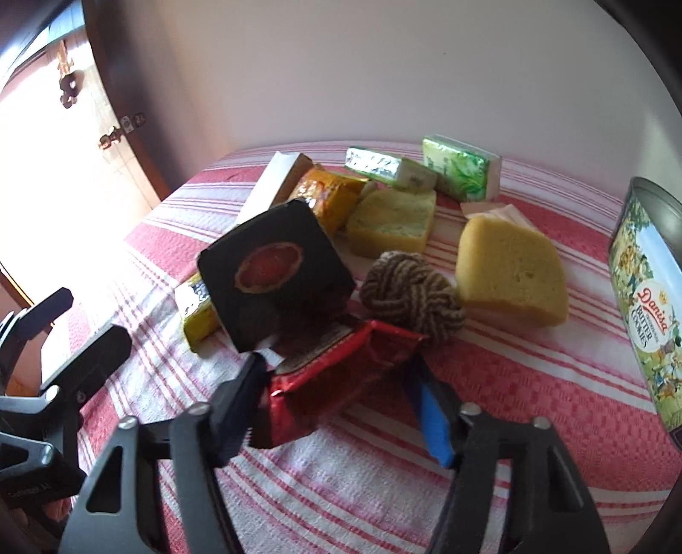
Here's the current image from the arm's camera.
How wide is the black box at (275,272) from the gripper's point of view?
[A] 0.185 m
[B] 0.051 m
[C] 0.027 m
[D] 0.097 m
B
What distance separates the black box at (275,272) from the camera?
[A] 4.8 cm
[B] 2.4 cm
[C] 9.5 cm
C
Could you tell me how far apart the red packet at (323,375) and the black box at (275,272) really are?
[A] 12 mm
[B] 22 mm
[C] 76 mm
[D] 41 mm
D
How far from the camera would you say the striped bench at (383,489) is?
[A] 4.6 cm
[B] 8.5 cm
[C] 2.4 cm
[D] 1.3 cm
B
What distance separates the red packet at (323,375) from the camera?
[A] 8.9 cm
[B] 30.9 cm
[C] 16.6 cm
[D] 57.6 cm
A
